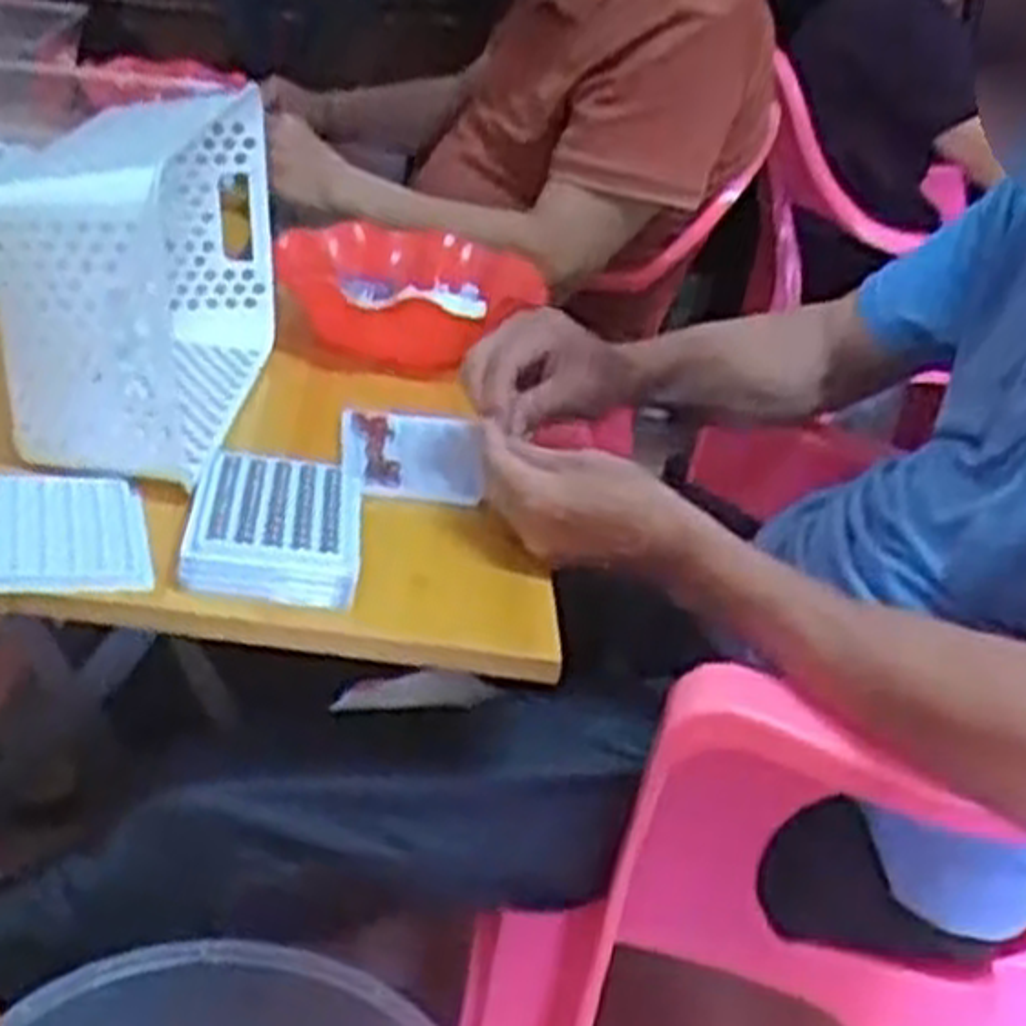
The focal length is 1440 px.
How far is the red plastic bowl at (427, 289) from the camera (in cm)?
120.3
